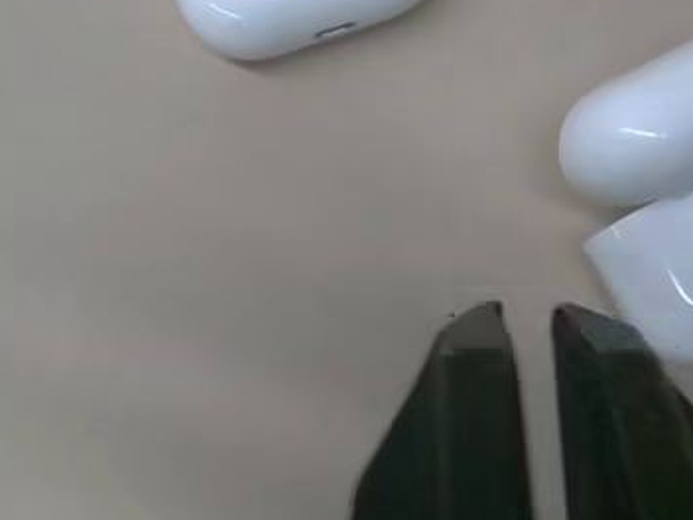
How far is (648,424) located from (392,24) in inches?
3.75

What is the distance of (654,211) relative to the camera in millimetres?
119

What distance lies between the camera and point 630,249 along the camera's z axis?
0.121 m

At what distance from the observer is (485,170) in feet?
0.438

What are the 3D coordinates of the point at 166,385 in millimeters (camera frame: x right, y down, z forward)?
(-28, 20, 128)

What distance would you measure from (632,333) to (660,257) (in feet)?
0.118

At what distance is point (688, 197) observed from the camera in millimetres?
117

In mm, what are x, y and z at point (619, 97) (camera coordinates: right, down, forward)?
(41, -25, 114)

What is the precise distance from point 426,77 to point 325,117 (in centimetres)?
1.9

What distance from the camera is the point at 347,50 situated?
0.140 meters

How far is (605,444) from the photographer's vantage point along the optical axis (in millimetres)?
66

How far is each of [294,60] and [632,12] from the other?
6.3 centimetres

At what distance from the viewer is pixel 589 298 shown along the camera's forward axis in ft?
0.421

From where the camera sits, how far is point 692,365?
12.3 cm

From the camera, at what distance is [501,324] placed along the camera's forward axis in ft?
0.285

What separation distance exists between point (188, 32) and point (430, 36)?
4.3 cm

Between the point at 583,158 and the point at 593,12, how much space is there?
0.125 feet

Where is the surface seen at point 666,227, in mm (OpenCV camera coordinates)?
(51, -5, 118)
